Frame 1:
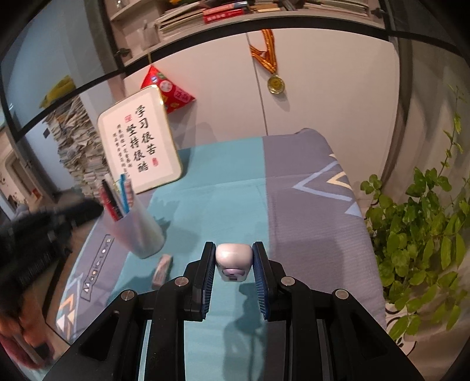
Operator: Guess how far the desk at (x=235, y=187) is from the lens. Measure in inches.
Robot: 13.5 inches.
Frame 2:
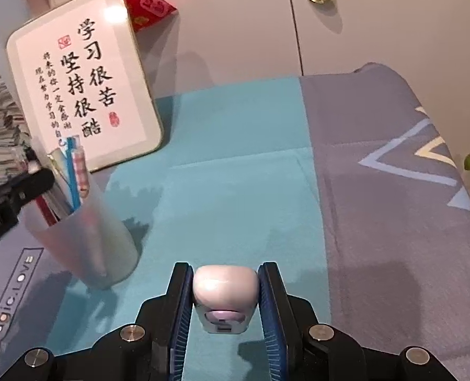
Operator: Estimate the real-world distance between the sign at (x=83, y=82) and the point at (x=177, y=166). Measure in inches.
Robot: Estimated: 6.8 inches.
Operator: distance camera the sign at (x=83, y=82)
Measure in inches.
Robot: The depth is 14.8 inches.
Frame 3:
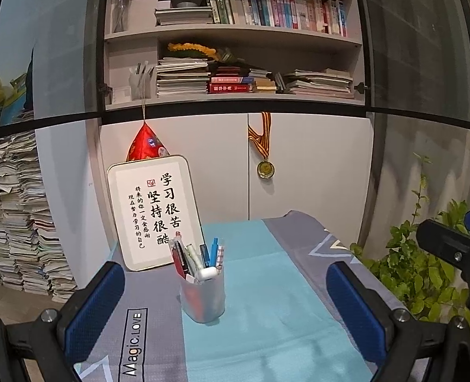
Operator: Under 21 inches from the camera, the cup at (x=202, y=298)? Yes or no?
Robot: Yes
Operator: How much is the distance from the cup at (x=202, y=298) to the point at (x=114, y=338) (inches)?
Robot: Roughly 6.6 inches.
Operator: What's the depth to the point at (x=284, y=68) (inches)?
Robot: Around 39.5 inches.
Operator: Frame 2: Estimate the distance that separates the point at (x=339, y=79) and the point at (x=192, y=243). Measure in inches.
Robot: Close to 13.1 inches.
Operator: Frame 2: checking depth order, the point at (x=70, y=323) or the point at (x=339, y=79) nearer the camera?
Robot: The point at (x=70, y=323) is the nearer one.
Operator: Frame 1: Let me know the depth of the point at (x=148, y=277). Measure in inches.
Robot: About 9.6 inches from the camera.
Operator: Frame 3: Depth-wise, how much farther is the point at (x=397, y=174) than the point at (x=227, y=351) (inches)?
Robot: The point at (x=397, y=174) sits 21.7 inches further back.
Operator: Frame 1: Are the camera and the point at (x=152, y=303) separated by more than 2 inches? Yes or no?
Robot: Yes
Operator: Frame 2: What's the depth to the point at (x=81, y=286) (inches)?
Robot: Roughly 11.3 inches.
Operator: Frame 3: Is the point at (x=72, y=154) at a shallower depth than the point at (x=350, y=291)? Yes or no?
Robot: No
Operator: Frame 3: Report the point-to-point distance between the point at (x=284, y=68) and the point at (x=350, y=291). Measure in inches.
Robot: Approximately 43.9 inches.
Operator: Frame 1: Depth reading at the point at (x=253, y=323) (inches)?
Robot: It's about 6.8 inches away.
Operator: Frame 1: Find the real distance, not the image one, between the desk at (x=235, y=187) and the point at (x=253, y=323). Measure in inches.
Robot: Just about 9.4 inches.
